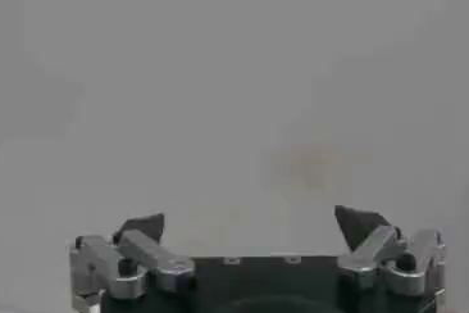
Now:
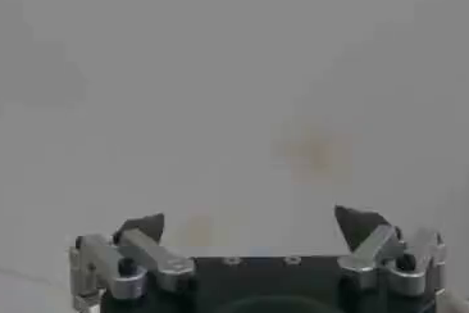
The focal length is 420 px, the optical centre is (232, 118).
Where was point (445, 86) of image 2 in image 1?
[440, 99]
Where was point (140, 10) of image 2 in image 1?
[128, 31]
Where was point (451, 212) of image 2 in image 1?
[451, 226]
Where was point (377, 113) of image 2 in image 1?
[372, 128]
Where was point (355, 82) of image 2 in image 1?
[349, 97]
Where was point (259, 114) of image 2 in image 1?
[252, 133]
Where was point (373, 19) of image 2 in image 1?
[365, 33]
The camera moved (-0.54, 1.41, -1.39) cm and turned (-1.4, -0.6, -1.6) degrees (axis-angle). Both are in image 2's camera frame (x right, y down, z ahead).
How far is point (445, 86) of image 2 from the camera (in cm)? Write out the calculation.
In image 1: (440, 99)
Lens distortion: small
With the camera's turn undone = (440, 99) rotated by (1.4, 0.6, 1.6) degrees = (446, 94)
Shift in y = 94 - 86 = 8 px, too small to triangulate
Depth: about 67.7 cm
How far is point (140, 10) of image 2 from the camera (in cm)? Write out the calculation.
In image 1: (128, 31)
Lens distortion: small
With the camera's turn undone = (128, 31) rotated by (1.4, 0.6, 1.6) degrees = (135, 18)
Shift in y = 18 - 10 = 8 px, too small to triangulate
Depth: about 66.1 cm
